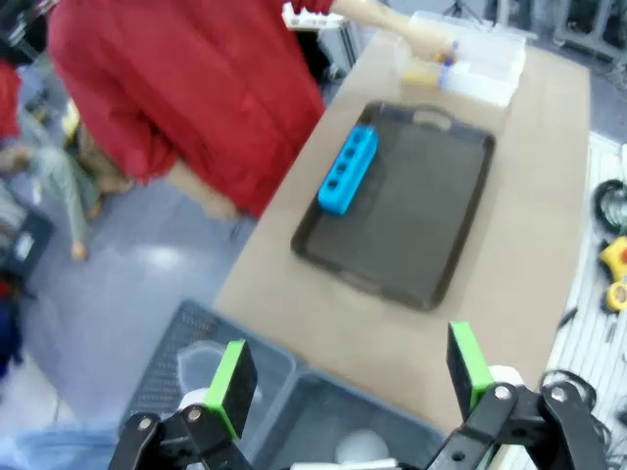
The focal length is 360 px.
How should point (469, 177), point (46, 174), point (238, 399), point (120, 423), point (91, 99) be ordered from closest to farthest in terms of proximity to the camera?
point (238, 399) < point (120, 423) < point (91, 99) < point (469, 177) < point (46, 174)

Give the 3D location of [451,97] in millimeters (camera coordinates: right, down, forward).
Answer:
(306, -325, 722)

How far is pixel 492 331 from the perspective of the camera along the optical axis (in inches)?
20.92

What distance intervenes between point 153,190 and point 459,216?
1984mm

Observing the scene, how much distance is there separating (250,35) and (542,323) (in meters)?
0.765

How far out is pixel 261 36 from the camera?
63.8 cm

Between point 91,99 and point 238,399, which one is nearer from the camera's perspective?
point 238,399

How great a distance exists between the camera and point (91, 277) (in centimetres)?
195.3

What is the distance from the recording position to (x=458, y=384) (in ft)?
0.359

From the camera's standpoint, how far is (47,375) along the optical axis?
1.776 metres

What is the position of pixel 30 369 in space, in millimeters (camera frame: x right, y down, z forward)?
(-2036, 920, 1828)

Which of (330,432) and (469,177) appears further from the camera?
(469,177)

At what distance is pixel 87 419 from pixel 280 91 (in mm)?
2058

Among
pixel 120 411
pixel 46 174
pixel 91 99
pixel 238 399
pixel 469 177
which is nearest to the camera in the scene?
pixel 238 399

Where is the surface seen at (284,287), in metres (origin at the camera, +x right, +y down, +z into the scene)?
(-0.057, 0.085, 0.646)

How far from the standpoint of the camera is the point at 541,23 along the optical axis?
5.910 feet

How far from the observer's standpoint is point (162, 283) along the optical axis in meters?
1.804

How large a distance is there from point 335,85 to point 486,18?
1176mm

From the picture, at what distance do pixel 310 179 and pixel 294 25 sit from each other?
0.623 m

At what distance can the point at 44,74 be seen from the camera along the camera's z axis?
9.205 feet

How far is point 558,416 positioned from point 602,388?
2.523ft

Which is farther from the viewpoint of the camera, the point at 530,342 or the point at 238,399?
the point at 530,342

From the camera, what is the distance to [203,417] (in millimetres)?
89
